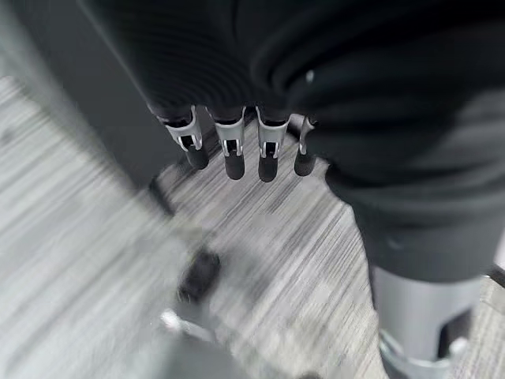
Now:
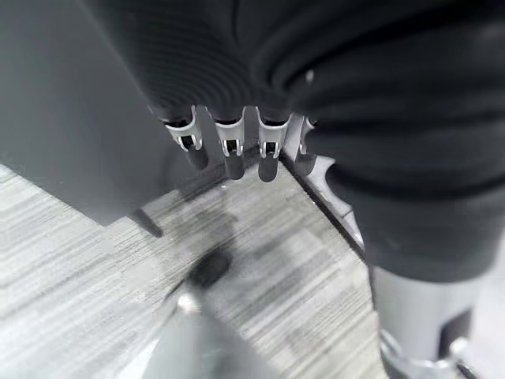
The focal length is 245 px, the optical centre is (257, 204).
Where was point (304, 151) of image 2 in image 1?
on the gripper
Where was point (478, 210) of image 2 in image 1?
on the gripper
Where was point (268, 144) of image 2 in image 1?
on the gripper
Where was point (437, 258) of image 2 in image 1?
on the gripper
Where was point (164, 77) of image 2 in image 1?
on the gripper
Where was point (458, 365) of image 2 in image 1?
hidden
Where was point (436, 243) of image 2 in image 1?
on the gripper
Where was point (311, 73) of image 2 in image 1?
on the gripper
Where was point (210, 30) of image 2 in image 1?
on the gripper
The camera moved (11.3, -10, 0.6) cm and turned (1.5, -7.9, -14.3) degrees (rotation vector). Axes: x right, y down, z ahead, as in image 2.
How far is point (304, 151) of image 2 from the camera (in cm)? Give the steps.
In image 1: it moves with the camera, so can't triangulate
Depth ≈ 14.2 cm
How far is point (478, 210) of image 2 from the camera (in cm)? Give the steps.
In image 1: it moves with the camera, so can't triangulate
Depth ≈ 6.1 cm
